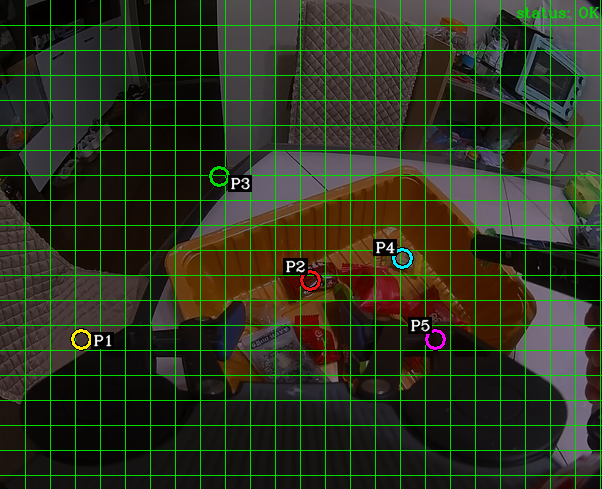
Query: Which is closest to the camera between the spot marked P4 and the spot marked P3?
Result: The spot marked P4 is closer to the camera.
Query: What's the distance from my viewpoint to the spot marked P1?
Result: Depth: 0.487 m.
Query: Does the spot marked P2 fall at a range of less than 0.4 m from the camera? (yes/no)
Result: Yes.
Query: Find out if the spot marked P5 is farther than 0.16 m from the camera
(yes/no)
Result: No.
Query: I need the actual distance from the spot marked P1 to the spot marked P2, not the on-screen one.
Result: 0.602 m
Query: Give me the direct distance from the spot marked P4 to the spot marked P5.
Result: The distance is about 0.212 m.
